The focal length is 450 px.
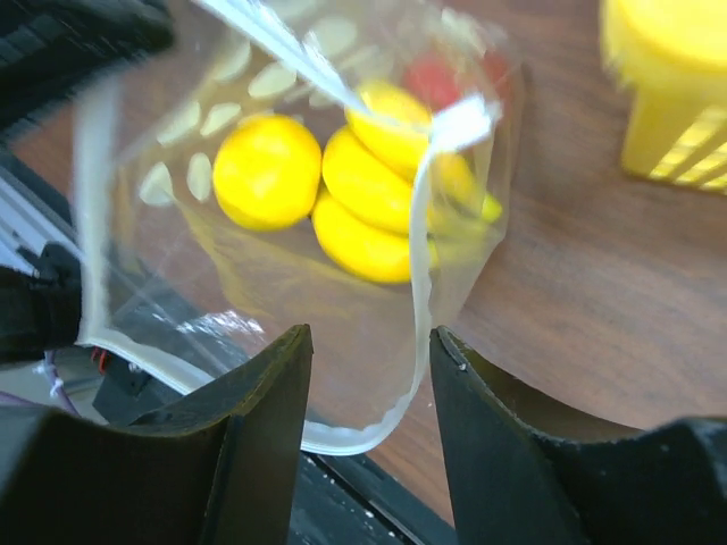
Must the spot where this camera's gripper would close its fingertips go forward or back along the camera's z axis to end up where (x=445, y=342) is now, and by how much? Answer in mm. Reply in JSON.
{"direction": "back", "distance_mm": 24}

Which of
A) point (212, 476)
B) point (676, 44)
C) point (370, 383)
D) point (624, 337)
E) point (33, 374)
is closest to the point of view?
point (212, 476)

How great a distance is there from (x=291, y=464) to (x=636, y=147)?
0.231 meters

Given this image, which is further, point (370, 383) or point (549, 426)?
point (370, 383)

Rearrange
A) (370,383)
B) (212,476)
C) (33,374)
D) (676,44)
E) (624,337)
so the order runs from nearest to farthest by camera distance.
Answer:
(212,476), (676,44), (624,337), (370,383), (33,374)

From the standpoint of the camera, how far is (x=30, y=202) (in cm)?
51.9

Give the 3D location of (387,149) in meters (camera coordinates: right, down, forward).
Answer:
(0.008, -0.068, 0.232)

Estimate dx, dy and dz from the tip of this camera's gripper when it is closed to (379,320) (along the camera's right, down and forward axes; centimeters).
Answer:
(0.7, 1.6, 21.4)

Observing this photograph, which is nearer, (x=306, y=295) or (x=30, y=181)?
(x=306, y=295)

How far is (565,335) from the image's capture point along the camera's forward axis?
31.7 centimetres

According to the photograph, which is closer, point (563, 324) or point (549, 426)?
point (549, 426)

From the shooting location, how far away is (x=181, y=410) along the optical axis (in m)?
0.078

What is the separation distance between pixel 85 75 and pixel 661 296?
334mm

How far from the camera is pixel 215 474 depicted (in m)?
0.062

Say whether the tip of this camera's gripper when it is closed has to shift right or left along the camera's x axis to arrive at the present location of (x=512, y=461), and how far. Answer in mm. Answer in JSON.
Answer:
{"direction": "right", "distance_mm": 21}

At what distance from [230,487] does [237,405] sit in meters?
0.016

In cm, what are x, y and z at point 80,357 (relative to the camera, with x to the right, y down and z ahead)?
(-31.8, 8.4, 48.0)

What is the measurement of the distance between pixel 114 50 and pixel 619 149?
300 mm

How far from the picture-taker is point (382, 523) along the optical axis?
0.366m

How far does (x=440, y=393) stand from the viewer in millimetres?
127

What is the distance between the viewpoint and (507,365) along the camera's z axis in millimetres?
332

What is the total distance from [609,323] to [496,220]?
0.105m

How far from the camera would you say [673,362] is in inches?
11.57

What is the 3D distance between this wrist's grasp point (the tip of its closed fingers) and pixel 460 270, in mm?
195

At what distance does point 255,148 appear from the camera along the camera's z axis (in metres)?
0.257

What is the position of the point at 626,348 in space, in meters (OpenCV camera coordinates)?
(0.174, 0.047, 0.303)

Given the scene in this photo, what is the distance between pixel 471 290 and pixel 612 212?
0.110m
